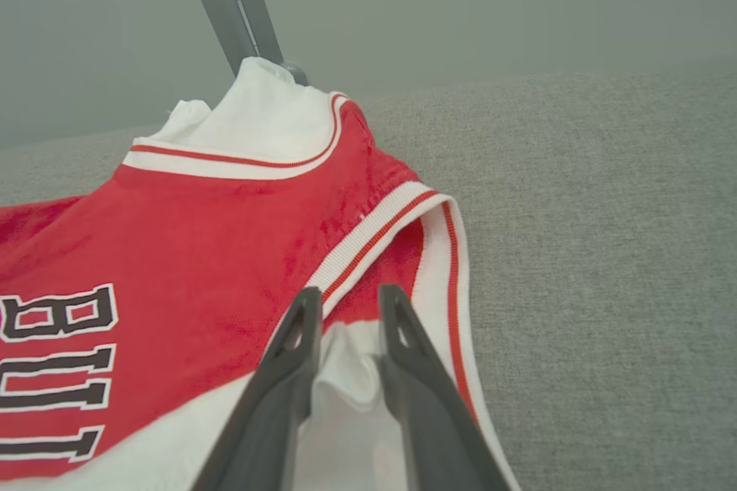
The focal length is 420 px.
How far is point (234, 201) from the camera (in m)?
0.209
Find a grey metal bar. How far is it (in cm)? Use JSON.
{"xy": [235, 6], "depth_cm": 49.3}
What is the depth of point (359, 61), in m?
0.539
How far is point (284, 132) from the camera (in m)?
0.237
